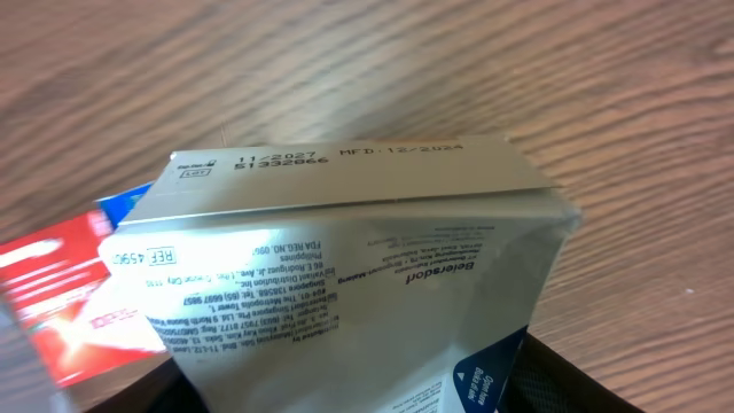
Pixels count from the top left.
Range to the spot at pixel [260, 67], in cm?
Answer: 20.3 centimetres.
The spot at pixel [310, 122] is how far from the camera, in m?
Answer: The spot at pixel [310, 122] sits about 0.209 metres away.
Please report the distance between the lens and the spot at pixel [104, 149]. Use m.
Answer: About 0.214 metres.
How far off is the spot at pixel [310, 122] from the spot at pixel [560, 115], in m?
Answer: It's about 0.141 metres.
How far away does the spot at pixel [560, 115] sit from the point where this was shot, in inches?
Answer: 8.2 inches, roughly.
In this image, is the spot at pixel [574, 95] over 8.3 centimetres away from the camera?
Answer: yep
